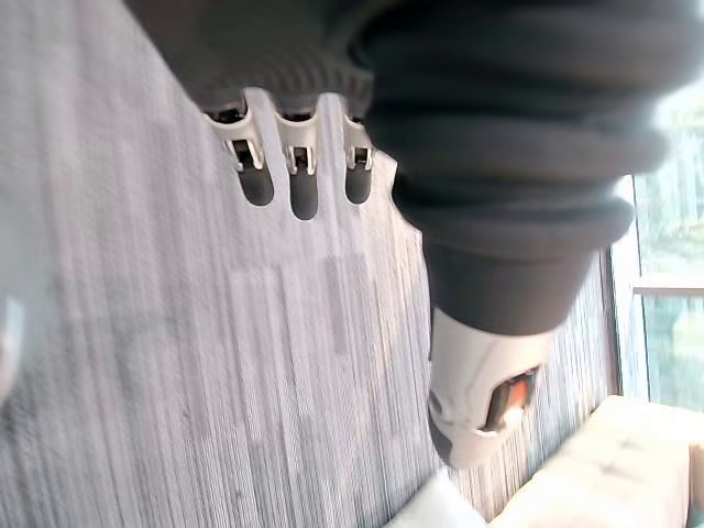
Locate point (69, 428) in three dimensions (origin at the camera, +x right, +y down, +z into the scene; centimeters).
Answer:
(-39.3, 20.9, 44.7)

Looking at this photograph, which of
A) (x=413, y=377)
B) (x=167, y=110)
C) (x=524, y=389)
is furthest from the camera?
(x=413, y=377)

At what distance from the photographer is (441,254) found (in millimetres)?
70

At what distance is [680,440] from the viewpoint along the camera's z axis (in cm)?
124.1

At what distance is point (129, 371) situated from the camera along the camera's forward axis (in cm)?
49.1

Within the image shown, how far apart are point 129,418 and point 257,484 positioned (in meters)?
0.262

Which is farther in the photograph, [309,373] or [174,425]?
[309,373]

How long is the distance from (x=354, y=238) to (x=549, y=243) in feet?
2.291

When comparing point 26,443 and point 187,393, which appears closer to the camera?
point 26,443

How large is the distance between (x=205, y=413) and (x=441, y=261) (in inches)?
23.91

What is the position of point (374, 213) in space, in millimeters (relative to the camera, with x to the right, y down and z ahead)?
(32, -141, 788)

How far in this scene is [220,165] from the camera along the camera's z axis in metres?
0.571

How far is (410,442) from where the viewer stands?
2.811ft

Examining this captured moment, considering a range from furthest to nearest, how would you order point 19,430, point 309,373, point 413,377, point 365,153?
point 413,377 → point 309,373 → point 19,430 → point 365,153

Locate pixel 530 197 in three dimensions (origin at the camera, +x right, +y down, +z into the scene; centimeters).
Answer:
(3.0, -1.3, 5.8)

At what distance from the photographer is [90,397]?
1.515 ft

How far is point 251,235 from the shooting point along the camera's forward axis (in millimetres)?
606

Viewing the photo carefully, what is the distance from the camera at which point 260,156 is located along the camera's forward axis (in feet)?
0.467

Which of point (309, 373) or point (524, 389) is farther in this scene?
point (309, 373)

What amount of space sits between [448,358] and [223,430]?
60.9 centimetres

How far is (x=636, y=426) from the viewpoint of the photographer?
1.369 meters

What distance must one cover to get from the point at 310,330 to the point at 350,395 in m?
0.185

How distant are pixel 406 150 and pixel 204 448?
64.4cm
